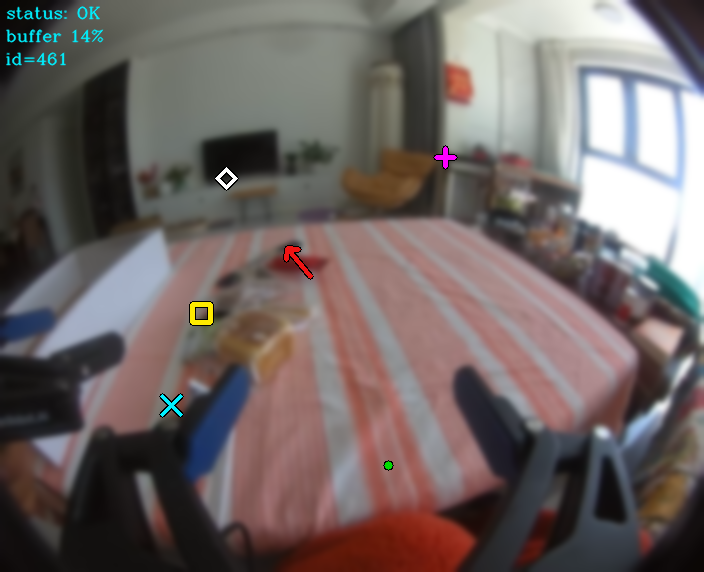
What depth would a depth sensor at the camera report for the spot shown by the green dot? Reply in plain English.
Depth: 19.2 cm.
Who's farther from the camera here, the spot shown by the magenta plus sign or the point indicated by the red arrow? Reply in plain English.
The spot shown by the magenta plus sign sits farther back.
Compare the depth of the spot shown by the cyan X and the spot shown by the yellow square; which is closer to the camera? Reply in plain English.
I'd say the spot shown by the cyan X.
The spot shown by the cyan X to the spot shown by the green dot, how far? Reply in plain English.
Approximately 22.9 cm.
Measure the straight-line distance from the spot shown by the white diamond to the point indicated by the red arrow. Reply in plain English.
Around 266.3 cm, point to point.
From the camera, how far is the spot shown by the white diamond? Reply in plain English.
262.6 cm, roughly.
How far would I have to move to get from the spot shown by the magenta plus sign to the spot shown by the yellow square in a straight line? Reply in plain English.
251.3 cm or so.
